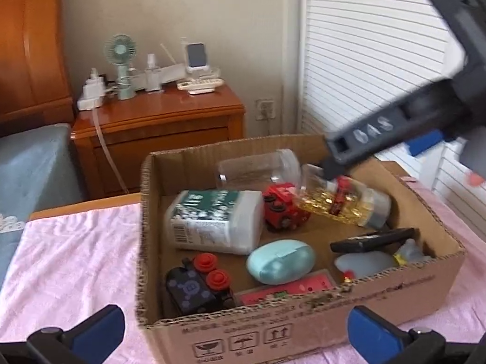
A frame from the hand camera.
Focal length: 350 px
How long is the light blue oval case located at (x=282, y=261) (inches)? 2.4 inches
How far should the jaws open to grab the light blue oval case located at (x=282, y=261) (inches)? 1.5 inches
Tell me the distance from the viewpoint to the cardboard box located at (x=269, y=332). In inches, please. 8.8 inches
